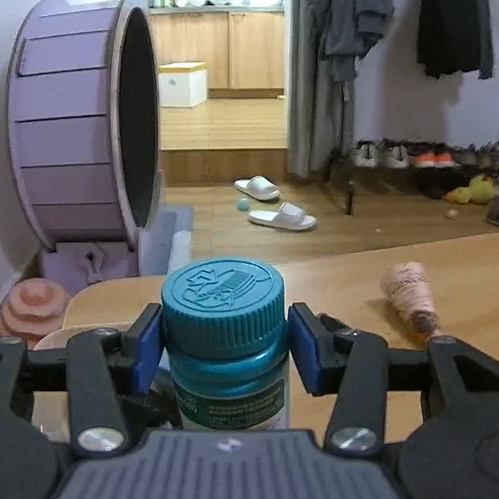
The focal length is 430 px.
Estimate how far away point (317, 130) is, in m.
1.926
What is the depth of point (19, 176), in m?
0.980
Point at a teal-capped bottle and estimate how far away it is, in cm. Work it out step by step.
Location: (221, 399)
Endpoints: (167, 350), (288, 340)
Apparent size = √((288 − 167)² + (350 − 340)²) = 121 px
Physical size ≈ 3.8 cm
Depth = focal length × physical size / apparent size = 430 × 3.8 / 121 = 13.5 cm
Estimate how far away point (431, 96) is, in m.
1.936
